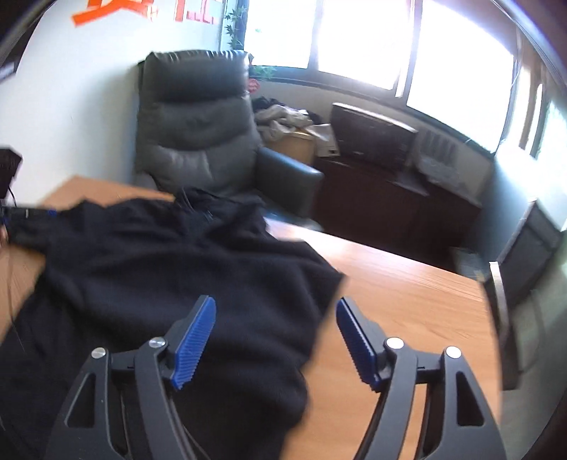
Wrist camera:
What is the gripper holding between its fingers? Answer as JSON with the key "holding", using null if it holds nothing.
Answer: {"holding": null}
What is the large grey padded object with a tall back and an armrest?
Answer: an office chair
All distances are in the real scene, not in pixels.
Length of the straight line joining the spot at 430,378 and the spot at 370,236? No need to be exact.
Answer: ~1415 millimetres
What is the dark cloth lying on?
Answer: a light wooden table
